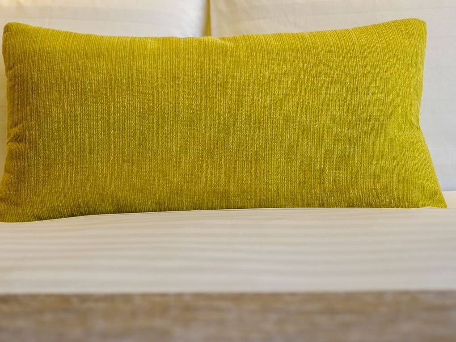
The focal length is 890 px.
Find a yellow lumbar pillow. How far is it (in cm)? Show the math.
Location: (215, 123)
Opposite edges: (10, 126), (416, 116)
Size in pixels = √((416 - 10)² + (126 - 116)²) = 406 px
Physical size ≈ 53.7 cm
Distance from the camera = focal length × physical size / size in pixels = 890 × 53.7 / 406 = 117.7 cm
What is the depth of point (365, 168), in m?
1.17
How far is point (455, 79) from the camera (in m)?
1.36
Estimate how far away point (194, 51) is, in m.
1.23
